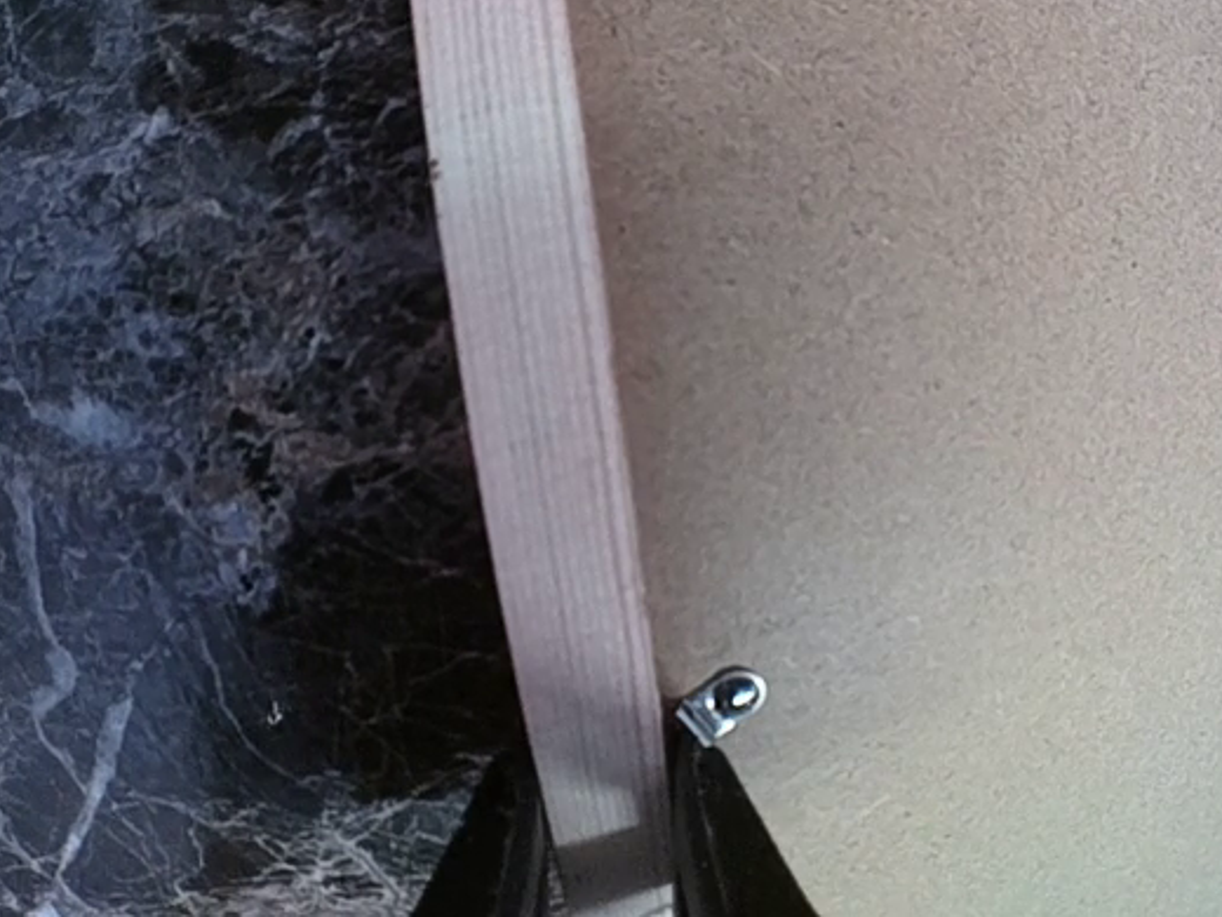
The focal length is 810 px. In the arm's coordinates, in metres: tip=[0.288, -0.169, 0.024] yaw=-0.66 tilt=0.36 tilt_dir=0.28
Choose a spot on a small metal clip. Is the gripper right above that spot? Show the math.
Small metal clip: at (732, 694)
Spot straight below the gripper: (594, 737)
Error right in the picture ≈ 0.019 m
Error up in the picture ≈ 0.007 m
Picture right, in the arm's axes = (cos(yaw), sin(yaw)) = (cos(-0.66), sin(-0.66)) = (0.790, -0.613)
Picture up, in the arm's axes = (-sin(yaw), cos(yaw)) = (0.613, 0.790)
Move = error right × picture right + error up × picture up = 0.019 × (0.790, -0.613) + 0.007 × (0.613, 0.790) = (0.019, -0.006) m
Target = tip + move = (0.288, -0.169) + (0.019, -0.006) = (0.307, -0.175) m
Length of the move = √(0.019² + (-0.006)²) = 0.01992 m
Lined up (within 0.02 m)? 0.01992 < 0.02, so yes
